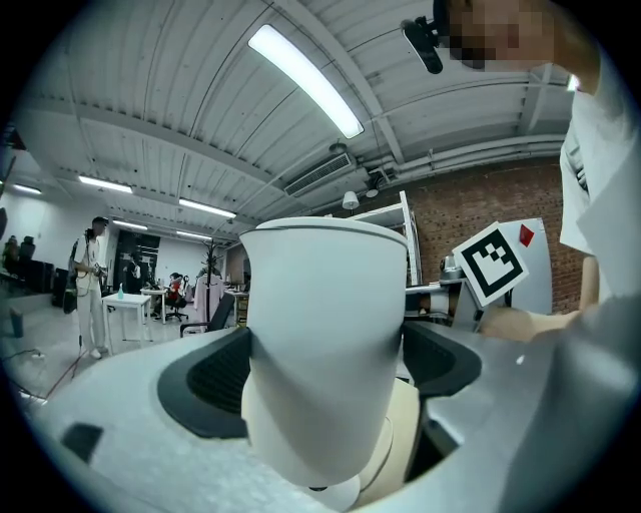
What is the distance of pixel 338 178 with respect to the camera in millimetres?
2120

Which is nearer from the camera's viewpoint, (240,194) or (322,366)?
(322,366)

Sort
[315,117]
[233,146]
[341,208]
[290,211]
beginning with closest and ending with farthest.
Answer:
[315,117] < [233,146] < [341,208] < [290,211]

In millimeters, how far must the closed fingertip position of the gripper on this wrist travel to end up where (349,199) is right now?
1934

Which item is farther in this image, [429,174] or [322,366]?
[429,174]

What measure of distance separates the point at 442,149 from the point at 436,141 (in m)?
0.22

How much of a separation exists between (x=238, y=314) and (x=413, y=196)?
4.21m

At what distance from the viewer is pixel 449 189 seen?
5.380ft

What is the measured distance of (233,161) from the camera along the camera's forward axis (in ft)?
6.10

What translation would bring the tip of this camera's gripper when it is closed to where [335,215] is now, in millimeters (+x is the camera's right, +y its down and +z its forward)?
(202, -794, 2684)

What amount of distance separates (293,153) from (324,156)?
450mm

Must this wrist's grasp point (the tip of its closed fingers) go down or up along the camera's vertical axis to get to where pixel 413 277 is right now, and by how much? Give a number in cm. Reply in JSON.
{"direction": "down", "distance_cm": 15.1}

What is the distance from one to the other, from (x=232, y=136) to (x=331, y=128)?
1.30 metres

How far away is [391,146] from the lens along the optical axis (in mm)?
1567

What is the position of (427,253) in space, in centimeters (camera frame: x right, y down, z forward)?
(136.7, -1.4, 178.1)

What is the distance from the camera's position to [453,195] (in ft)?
5.26

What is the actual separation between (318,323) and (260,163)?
8.952 ft

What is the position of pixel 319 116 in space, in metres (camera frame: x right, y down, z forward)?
(-0.046, -1.611, 1.394)

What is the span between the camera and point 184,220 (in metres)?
3.67

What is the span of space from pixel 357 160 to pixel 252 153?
1.56 metres

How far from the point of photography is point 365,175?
200.3cm

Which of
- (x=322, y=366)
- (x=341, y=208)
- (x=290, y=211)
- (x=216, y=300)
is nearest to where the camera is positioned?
(x=322, y=366)

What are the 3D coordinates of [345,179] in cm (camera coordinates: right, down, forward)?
(31.5, -112.5, 211.0)

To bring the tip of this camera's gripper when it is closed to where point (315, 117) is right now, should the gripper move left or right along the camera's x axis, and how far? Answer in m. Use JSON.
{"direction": "left", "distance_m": 0.101}

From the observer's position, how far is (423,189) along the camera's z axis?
187.4 cm

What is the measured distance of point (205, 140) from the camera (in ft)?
4.82

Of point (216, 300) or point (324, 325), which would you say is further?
point (216, 300)
